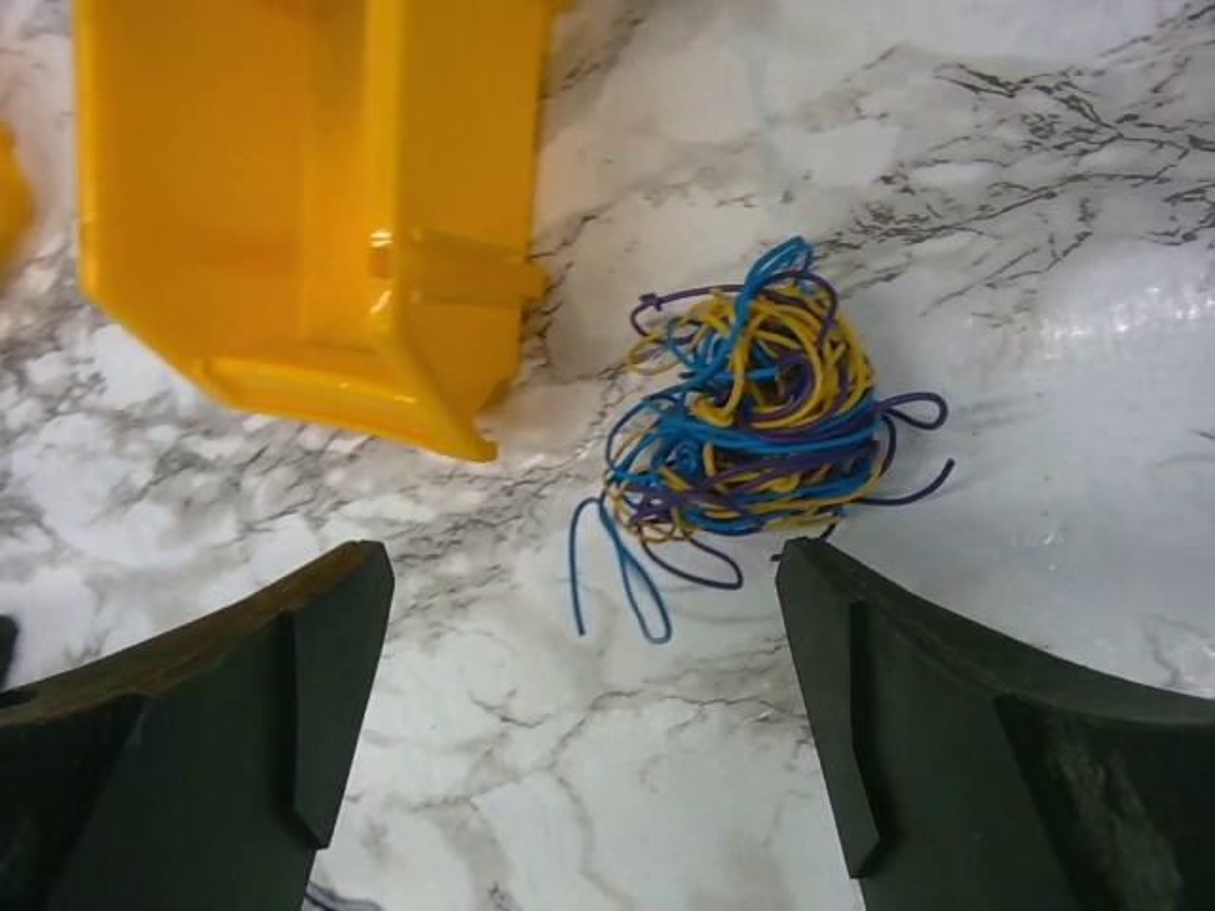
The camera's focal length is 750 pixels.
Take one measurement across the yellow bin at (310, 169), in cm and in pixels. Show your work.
Physical span ≈ 13.1 cm
Opposite edges: (80, 230), (528, 230)
Apparent span = 528 - 80 = 448 px
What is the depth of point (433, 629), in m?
0.276
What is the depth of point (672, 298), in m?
0.228
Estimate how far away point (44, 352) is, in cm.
37.7
